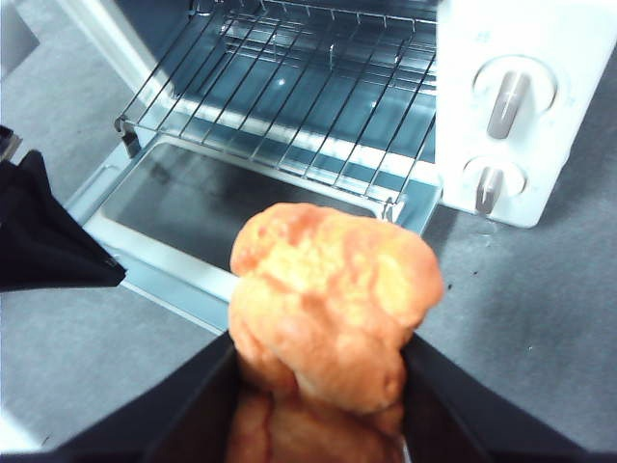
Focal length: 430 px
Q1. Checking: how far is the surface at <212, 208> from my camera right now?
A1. 40.6 cm

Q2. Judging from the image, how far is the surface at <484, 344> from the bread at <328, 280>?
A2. 24.8 cm

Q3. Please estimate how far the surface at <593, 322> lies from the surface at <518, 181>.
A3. 11.5 cm

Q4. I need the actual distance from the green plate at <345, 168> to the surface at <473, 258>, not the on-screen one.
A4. no green plate in this image

